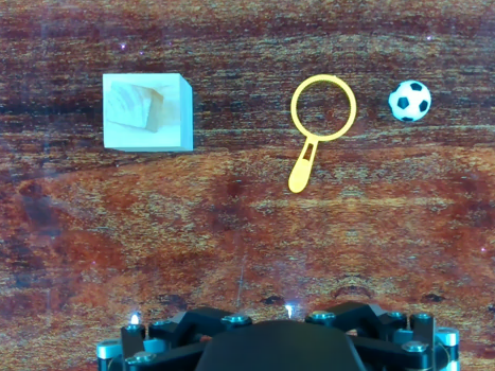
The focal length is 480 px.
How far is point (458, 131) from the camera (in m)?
0.43
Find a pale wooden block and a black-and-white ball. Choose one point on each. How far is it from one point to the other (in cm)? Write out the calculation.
Pale wooden block: at (146, 99), depth ≈ 33.9 cm
Black-and-white ball: at (410, 96), depth ≈ 39.6 cm
Gap across the image ≈ 20.2 cm
Depth gap = 39.6 - 33.9 = 5.7 cm
Distance = sqrt(gap across the image^2 + depth gap^2) = sqrt(20.2^2 + 5.7^2) = 21.0 cm
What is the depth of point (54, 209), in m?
0.42
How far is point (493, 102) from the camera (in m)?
0.43
